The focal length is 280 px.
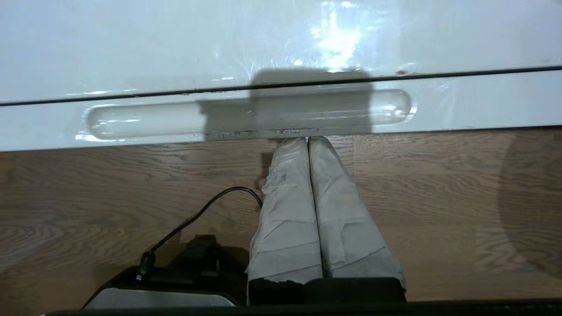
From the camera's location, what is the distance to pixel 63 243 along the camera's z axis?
84.3 cm

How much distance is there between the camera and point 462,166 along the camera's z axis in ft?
2.34

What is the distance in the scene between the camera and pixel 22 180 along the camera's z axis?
82.6 cm

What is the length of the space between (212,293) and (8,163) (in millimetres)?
778

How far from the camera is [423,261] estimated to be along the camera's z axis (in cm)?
75.6

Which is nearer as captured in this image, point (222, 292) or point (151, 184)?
point (222, 292)

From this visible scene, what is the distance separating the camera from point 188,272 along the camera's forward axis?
57.5cm

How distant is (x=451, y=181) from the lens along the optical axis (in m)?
0.72

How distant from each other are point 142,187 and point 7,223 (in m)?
0.46

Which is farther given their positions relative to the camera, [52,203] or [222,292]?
[52,203]

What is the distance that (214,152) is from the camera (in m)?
0.76

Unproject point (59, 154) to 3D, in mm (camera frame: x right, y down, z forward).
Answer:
(-644, -12, 803)

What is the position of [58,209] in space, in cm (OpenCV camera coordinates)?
(-66.9, 15.0, 82.9)

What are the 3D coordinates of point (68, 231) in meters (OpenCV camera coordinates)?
(-0.644, 0.216, 0.835)

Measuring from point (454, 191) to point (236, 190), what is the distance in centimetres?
56.7

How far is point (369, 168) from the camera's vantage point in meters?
0.73

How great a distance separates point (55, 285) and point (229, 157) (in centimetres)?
69.6

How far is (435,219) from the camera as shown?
2.418 ft

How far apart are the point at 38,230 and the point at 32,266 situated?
12.3cm

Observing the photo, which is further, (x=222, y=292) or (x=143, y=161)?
(x=143, y=161)

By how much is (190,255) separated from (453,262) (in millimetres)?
682
